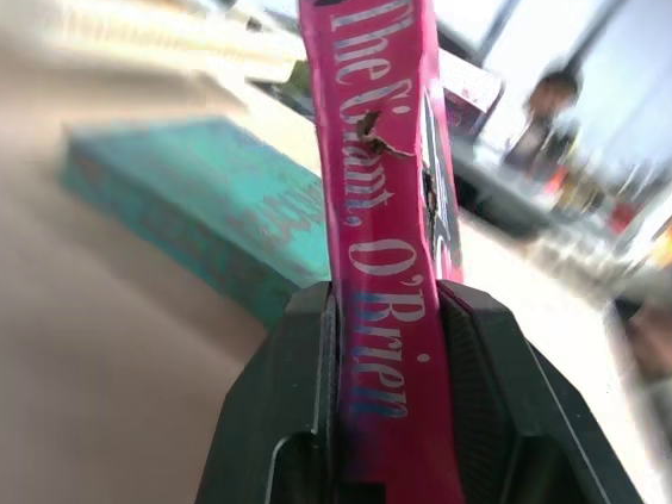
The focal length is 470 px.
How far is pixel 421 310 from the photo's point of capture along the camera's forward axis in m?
0.080

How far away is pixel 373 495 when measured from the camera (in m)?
0.071

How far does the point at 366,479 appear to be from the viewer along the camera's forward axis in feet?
0.237

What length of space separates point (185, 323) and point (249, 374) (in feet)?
0.564

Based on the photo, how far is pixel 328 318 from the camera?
7.9 centimetres

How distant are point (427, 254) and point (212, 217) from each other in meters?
0.202

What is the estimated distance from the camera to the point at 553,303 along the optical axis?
0.523 m

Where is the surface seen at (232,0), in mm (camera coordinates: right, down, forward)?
(-113, -276, 520)

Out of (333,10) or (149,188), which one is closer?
(333,10)

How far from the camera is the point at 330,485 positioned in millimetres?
67

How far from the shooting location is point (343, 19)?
0.091 meters

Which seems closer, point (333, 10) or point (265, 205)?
point (333, 10)

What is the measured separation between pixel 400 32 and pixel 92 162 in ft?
0.792

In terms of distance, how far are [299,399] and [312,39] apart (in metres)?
0.068

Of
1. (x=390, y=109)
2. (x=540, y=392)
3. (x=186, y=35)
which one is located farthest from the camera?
(x=186, y=35)

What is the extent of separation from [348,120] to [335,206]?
16 millimetres

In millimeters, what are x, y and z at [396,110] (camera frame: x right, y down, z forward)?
(11, -26, 87)

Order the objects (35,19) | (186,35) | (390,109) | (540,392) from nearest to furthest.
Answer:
(540,392) → (390,109) → (35,19) → (186,35)

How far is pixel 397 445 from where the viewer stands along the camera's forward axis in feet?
0.240

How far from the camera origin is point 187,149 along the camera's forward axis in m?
0.331

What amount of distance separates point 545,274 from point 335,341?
58.4cm

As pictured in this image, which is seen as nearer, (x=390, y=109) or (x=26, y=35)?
(x=390, y=109)

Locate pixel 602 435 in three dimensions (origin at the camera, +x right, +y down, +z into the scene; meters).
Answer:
(0.035, 0.024, 0.060)
